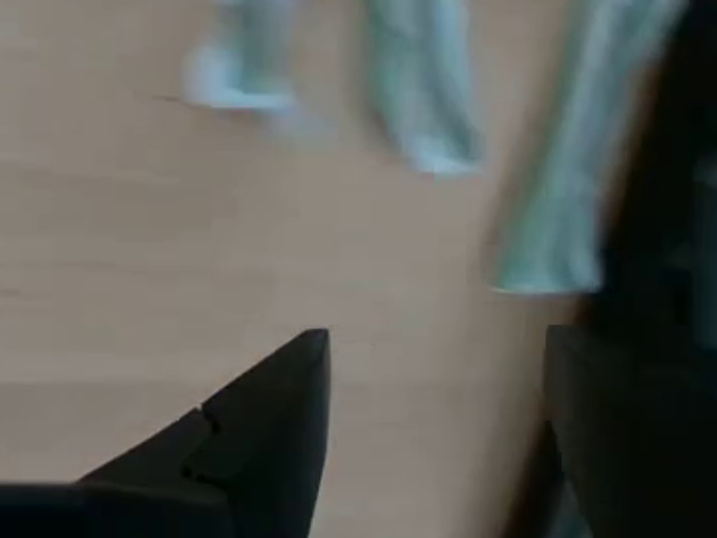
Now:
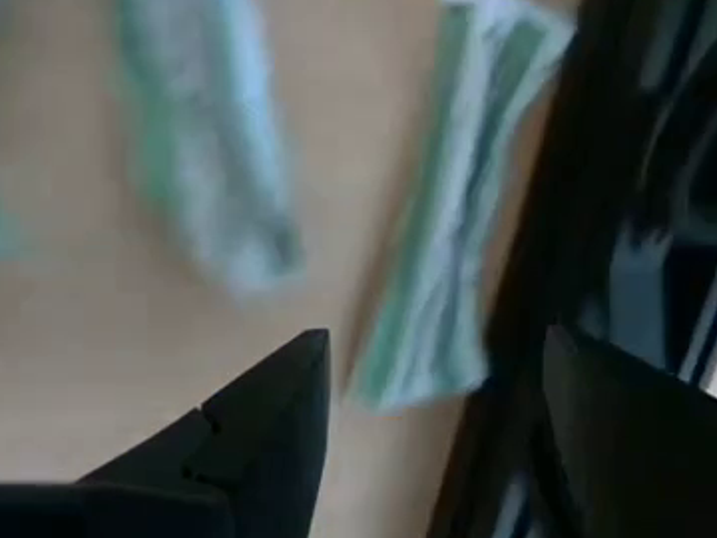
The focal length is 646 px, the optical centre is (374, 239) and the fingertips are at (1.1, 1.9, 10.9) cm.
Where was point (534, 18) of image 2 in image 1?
out of view
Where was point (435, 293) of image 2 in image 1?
[556, 208]
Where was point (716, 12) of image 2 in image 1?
out of view
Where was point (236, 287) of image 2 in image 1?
[427, 171]
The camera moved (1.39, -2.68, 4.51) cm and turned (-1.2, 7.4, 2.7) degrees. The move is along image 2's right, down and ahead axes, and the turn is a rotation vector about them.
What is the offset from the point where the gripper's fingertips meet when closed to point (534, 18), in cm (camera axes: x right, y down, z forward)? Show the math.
Same point in image 1: out of view, so can't triangulate
Depth by eye ≈ 12.7 cm
Right of the camera = (x - centre x) · depth / focal length = (534 - 374) · 12.7 / 646 = 3.1 cm
Down from the camera = (y - centre y) · depth / focal length = (18 - 239) · 12.7 / 646 = -4.3 cm
Offset = (right, down, depth) - fingertips = (3.1, -4.3, 12.7) - (1.1, 1.9, 10.9) = (2.0, -6.2, 1.8) cm
Between the fingers? no
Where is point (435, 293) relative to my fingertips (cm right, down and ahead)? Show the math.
Same point in image 1: (556, 208)
Lens distortion: small
Corrected for the turn = (556, 208) rotated by (1.2, -7.4, -2.7) degrees = (467, 189)
Disparity in y = 189 - 293 = -104 px
Pixels from centre = 189 - 239 = -50 px
Depth = (focal length · move down - pixels from centre · move ahead) / disparity = (646 · (-2.68) - (-50) · 4.51) / (-104) = (-1731.28 - (-225.5)) / (-104) = -1505.78 / (-104) = 14.5 cm
Right of the camera = (x - centre x) · depth / focal length = (435 - 374) · 14.5 / 646 = 1.4 cm
Down from the camera = (y - centre y) · depth / focal length = (293 - 239) · 14.5 / 646 = 1.2 cm
Offset = (right, down, depth) - fingertips = (1.4, 1.2, 14.5) - (1.1, 1.9, 10.9) = (0.3, -0.7, 3.6) cm
Between the fingers? no
